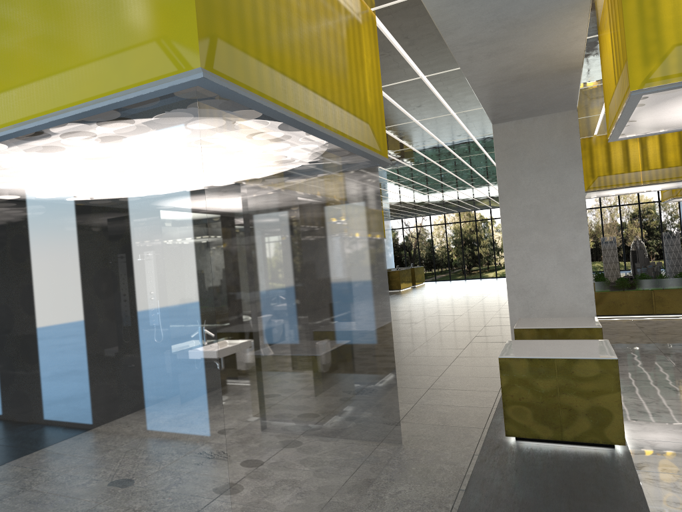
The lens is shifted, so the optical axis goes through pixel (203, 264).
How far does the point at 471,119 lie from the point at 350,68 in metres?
9.40

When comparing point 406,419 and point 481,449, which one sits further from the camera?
point 406,419

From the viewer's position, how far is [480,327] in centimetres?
1891

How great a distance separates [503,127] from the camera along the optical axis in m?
12.7

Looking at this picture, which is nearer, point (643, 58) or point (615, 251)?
point (643, 58)

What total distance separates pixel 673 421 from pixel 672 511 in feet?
10.9

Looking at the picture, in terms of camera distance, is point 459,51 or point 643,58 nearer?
point 643,58

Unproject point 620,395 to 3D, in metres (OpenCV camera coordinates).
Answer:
(5.01, 1.57, 6.83)

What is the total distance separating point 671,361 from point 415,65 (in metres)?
8.10

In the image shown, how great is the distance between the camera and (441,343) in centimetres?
1624

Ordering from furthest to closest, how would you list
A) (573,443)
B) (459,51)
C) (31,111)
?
(459,51) > (573,443) > (31,111)

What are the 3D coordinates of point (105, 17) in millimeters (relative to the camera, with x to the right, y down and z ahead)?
(-710, -1821, 4183)

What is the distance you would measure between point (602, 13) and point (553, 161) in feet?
15.1

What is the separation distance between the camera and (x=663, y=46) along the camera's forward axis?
6039 mm

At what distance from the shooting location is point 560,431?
282 inches

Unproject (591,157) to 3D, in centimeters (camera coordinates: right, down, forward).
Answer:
(1256, -348, 1836)

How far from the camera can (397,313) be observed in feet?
84.2

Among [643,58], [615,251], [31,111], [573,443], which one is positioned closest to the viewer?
[31,111]

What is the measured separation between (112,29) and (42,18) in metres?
0.76

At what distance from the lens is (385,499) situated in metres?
6.10

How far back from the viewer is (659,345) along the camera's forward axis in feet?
43.6

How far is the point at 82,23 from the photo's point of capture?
4308mm

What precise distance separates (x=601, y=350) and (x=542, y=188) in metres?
6.12
